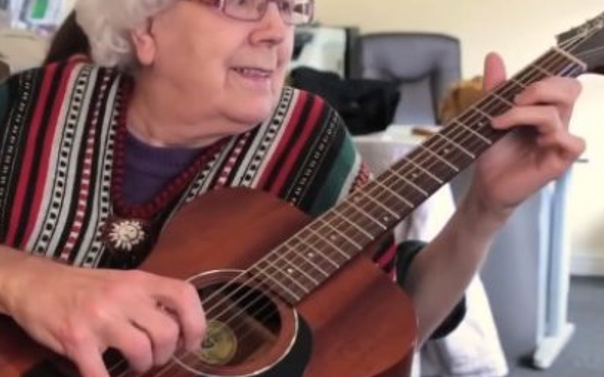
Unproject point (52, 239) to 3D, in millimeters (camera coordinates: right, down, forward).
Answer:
(-277, 57, 1220)

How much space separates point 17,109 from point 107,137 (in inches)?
4.5

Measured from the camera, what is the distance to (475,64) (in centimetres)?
526

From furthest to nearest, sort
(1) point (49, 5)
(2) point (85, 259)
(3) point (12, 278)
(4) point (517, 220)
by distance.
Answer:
(4) point (517, 220), (1) point (49, 5), (2) point (85, 259), (3) point (12, 278)

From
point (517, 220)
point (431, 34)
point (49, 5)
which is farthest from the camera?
point (431, 34)

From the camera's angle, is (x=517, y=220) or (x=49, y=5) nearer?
(x=49, y=5)

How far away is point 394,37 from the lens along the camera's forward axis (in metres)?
4.92

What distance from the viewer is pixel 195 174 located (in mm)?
1277

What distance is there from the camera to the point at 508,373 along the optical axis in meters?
3.53

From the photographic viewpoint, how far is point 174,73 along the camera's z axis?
1.31 metres

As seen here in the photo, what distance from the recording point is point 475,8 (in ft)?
17.2

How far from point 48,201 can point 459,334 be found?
90.5 inches

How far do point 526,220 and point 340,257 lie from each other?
2514 millimetres

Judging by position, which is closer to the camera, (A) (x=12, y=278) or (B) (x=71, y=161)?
(A) (x=12, y=278)

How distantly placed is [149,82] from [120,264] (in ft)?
0.83

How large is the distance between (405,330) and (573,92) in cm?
29

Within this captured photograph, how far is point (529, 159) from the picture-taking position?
1.14 m

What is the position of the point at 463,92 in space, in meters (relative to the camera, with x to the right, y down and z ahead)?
(0.47, -0.28, 3.28)

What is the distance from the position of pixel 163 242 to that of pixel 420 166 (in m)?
0.27

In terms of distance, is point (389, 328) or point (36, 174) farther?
point (36, 174)

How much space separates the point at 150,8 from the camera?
4.35ft

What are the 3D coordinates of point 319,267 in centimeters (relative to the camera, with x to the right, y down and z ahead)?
(2, 8, 108)

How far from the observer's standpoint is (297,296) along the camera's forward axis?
3.45ft
